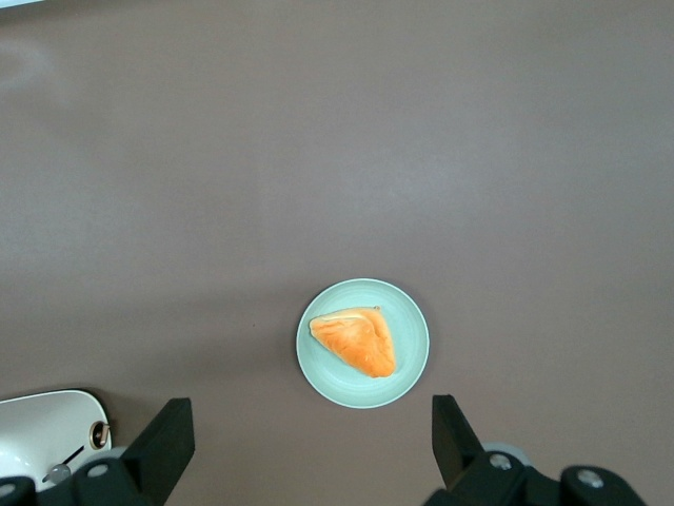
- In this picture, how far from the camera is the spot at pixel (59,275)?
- 62.3 cm
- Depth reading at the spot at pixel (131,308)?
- 62.7 cm
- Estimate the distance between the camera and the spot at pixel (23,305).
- 62.4 cm
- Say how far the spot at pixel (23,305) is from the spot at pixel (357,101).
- 60.4 cm
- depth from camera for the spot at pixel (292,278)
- 63.0 cm
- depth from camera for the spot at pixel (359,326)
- 60.0 cm
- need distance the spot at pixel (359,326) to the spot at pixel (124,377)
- 37.8 cm
